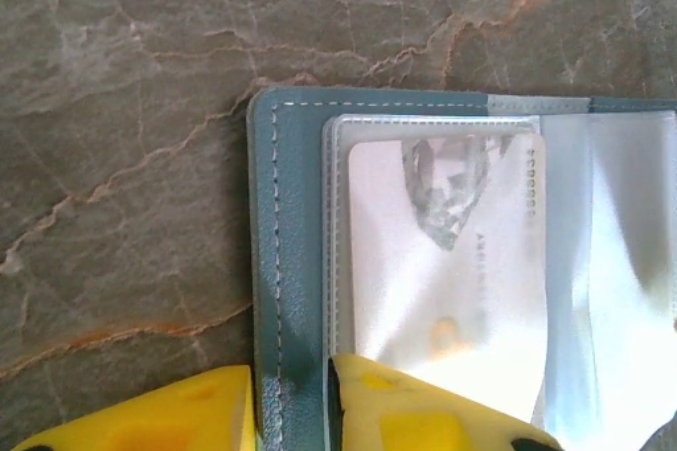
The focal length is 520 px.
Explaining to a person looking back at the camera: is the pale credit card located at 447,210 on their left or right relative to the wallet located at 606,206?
Right.
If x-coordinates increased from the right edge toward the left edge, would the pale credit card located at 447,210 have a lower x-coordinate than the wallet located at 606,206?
No.
